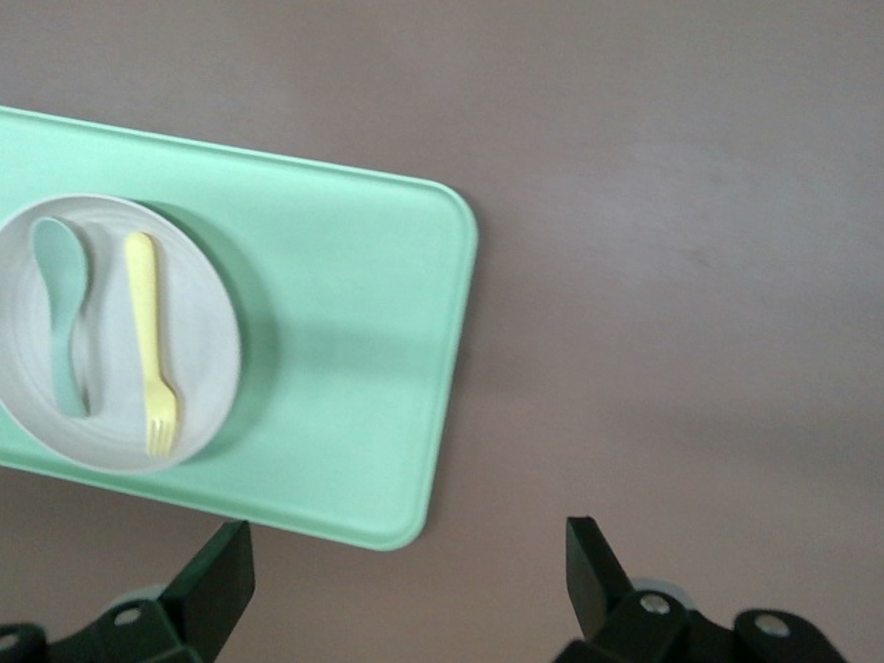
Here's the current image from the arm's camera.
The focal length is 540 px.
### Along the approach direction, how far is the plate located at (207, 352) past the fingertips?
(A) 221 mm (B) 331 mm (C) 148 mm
A

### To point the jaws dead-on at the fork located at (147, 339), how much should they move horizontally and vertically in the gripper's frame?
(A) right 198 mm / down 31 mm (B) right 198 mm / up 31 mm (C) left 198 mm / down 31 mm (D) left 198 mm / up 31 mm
D

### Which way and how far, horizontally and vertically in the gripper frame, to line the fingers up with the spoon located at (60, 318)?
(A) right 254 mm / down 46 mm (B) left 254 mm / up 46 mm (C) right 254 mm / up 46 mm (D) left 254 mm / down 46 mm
B

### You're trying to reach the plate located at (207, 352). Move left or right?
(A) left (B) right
A

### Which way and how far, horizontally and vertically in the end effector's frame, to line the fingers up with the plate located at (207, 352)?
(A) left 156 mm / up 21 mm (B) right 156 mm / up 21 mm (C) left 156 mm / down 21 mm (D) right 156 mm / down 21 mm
A

